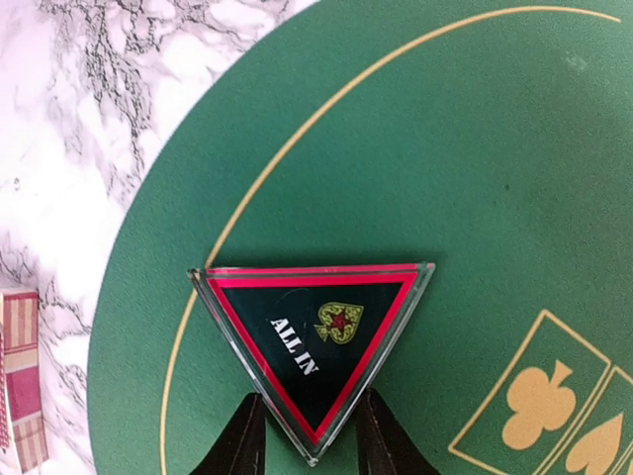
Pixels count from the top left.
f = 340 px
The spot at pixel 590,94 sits 9.1 cm from the camera.
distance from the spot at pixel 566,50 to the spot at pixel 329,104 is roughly 9.9 cm
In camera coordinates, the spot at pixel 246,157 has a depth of 10.4 cm.
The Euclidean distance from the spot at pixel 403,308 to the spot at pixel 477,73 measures 8.1 cm.
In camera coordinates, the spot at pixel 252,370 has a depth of 9.6 cm.
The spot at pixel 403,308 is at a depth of 9.3 cm.
